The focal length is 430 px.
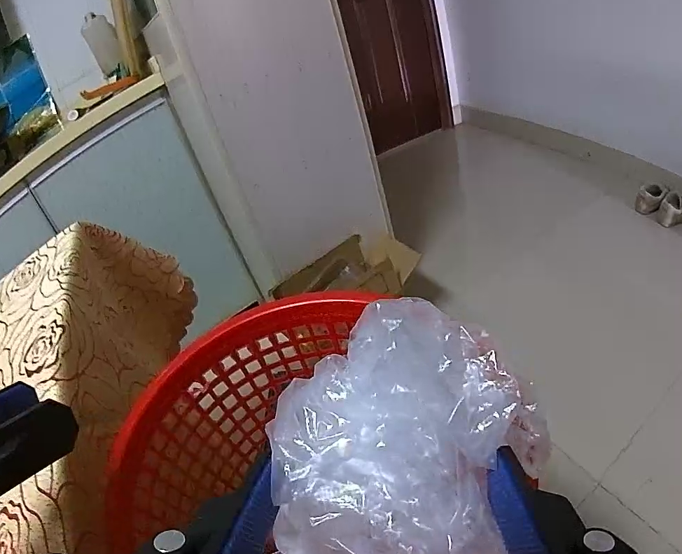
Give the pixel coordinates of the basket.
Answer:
[165, 432]

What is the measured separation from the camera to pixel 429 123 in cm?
209.6

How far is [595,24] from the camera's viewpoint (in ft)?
3.974

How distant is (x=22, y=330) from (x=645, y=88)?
5.915 feet

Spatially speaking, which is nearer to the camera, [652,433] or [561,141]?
[652,433]

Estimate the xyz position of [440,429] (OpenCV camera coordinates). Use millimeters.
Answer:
(24, 37, 98)

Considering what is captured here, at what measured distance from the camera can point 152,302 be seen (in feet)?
2.004

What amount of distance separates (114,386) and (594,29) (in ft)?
5.835

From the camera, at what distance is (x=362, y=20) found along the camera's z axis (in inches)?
65.55

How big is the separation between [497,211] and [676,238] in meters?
0.634

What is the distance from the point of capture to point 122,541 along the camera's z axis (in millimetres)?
156

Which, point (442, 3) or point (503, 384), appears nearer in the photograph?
point (503, 384)

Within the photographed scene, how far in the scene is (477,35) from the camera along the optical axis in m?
1.740

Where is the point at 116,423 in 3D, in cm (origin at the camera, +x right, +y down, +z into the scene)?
(-17.7, 10.4, 28.8)

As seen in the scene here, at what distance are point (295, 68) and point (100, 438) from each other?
728 mm

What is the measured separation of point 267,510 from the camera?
0.090 meters

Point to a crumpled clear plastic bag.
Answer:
[389, 474]

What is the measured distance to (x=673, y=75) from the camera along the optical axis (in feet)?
3.443

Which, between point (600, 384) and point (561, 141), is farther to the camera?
point (561, 141)
